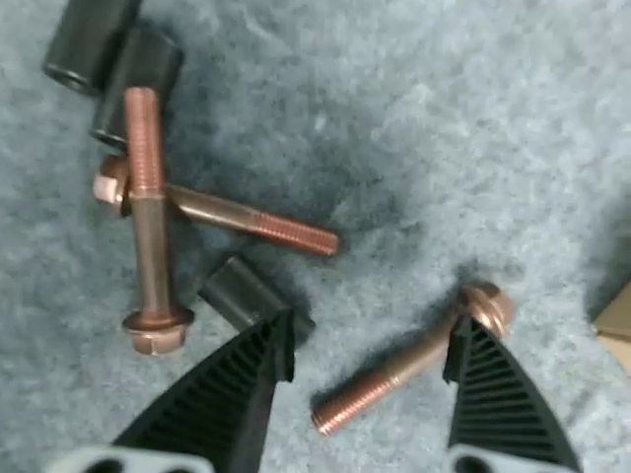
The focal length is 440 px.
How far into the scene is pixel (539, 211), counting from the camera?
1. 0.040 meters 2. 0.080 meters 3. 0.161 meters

3

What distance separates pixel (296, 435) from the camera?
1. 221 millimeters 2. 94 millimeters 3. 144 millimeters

3

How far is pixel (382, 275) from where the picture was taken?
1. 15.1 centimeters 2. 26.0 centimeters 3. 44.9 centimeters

1

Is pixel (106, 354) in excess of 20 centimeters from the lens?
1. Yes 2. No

2

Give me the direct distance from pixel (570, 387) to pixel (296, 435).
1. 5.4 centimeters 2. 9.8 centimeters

2

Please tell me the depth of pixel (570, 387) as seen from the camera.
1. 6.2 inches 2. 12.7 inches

1

